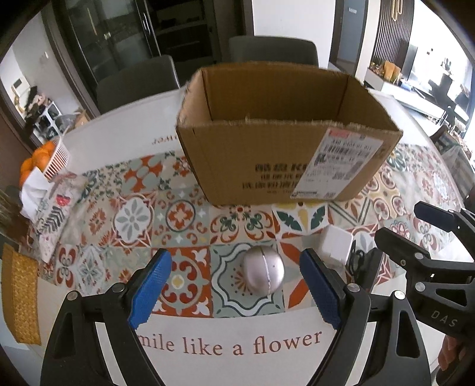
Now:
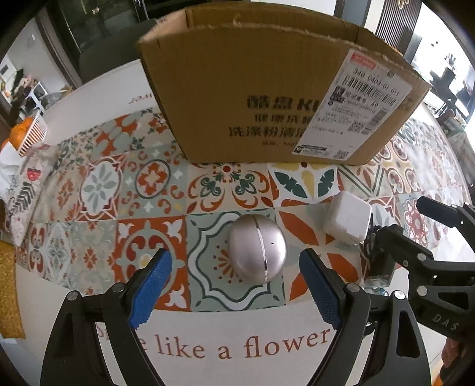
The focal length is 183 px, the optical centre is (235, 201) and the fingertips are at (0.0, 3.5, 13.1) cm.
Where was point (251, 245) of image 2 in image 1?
[258, 266]
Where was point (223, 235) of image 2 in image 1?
[238, 260]
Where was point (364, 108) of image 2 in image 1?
[343, 163]
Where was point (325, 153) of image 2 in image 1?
[316, 195]
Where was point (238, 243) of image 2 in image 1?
[249, 266]
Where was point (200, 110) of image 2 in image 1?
[222, 174]
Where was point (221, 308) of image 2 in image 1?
[236, 314]
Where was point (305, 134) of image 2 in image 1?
[298, 185]
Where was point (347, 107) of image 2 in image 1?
[329, 164]
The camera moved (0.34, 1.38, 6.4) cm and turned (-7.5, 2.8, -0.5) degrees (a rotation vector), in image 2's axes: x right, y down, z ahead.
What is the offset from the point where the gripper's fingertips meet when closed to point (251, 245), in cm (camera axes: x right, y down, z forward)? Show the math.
Same point in image 1: (258, 266)
Lens distortion: small
Without the rotation = (258, 266) rotated by (7.5, -2.8, 0.5) degrees = (248, 240)
Parallax in y = 240 - 245 = -5 px, too small to triangulate
Estimated depth: about 14.9 cm
Right of the camera = (x - centre x) * depth / focal length = (251 - 235) * 14.9 / 183 = 1.3 cm
Down from the camera = (y - centre y) * depth / focal length = (245 - 201) * 14.9 / 183 = 3.6 cm
Offset = (right, down, depth) - fingertips = (1.3, 3.6, 14.9) - (0.0, 3.5, 13.1) = (1.3, 0.1, 1.8) cm
If I closed now, would that point be between the fingertips? no
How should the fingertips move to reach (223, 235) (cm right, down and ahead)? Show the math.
Same point in image 1: (238, 260)
Lens distortion: small
Without the rotation = (238, 260) rotated by (7.5, -2.8, 0.5) degrees = (229, 234)
Parallax in x = 229 - 223 = 6 px, too small to triangulate
Estimated depth: about 18.2 cm
Right of the camera = (x - centre x) * depth / focal length = (223 - 235) * 18.2 / 183 = -1.2 cm
Down from the camera = (y - centre y) * depth / focal length = (235 - 201) * 18.2 / 183 = 3.4 cm
Offset = (right, down, depth) - fingertips = (-1.2, 3.4, 18.2) - (0.0, 3.5, 13.1) = (-1.2, -0.1, 5.1) cm
If I closed now, would that point be between the fingertips? no
